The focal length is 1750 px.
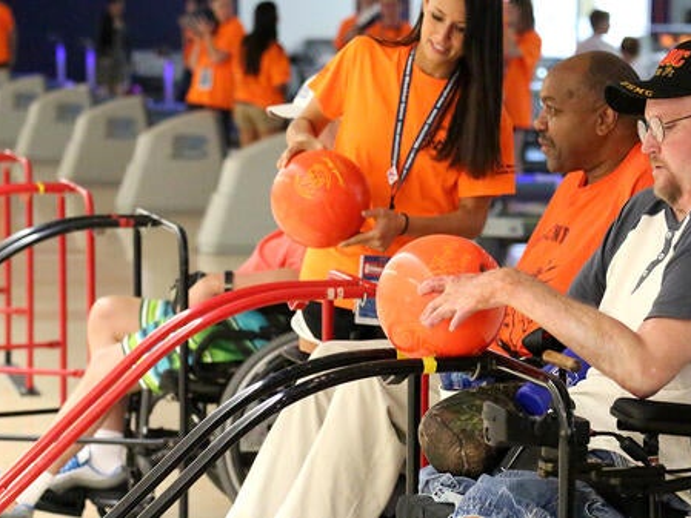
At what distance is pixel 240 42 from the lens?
48.4 ft

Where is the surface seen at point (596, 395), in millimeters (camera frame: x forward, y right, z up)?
(3431, 492, -269)

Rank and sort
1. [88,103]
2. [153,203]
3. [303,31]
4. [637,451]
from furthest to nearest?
[303,31] > [88,103] > [153,203] > [637,451]

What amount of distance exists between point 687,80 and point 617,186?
3.15ft

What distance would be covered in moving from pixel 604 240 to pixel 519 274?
653mm

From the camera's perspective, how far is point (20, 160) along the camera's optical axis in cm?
728

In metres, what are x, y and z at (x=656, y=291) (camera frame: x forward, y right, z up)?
(3.33, 0.59, -0.06)

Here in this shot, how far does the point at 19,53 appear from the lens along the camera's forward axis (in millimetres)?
31763

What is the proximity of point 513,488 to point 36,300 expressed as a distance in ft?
21.4

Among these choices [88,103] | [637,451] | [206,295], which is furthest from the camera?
[88,103]

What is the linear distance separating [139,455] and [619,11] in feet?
62.9

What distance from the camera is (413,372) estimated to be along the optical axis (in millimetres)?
3042

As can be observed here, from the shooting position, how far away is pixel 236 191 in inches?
447

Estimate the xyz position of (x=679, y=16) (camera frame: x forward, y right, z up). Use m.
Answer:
(23.84, 4.55, 3.31)

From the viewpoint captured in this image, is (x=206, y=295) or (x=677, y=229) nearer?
(x=677, y=229)

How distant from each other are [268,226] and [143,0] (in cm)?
1990

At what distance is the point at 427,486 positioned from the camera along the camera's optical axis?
11.2 ft

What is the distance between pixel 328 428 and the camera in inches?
149

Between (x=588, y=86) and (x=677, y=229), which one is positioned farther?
(x=588, y=86)

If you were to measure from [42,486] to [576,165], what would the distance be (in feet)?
5.57

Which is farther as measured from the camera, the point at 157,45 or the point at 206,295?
the point at 157,45

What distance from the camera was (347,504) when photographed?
3.69 meters

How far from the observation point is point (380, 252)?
4437mm
